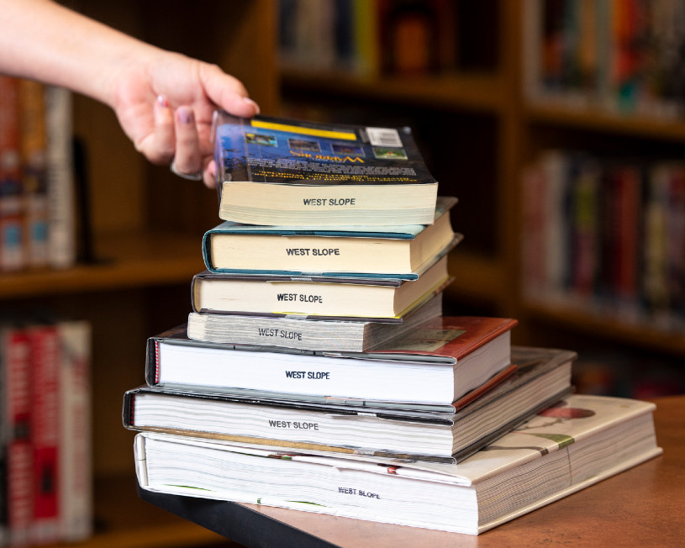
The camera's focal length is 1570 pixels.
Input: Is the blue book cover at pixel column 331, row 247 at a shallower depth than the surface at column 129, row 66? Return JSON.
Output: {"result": true}
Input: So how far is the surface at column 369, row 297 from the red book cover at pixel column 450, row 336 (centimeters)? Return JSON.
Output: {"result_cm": 6}
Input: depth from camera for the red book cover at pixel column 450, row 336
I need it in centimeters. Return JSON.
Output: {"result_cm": 93}
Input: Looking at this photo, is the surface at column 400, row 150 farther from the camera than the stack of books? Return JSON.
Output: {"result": true}
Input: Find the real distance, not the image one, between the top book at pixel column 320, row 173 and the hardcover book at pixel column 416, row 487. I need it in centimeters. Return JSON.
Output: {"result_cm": 21}
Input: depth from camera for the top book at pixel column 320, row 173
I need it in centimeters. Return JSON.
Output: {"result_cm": 96}
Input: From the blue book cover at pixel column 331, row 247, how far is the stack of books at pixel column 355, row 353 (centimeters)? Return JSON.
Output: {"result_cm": 7}
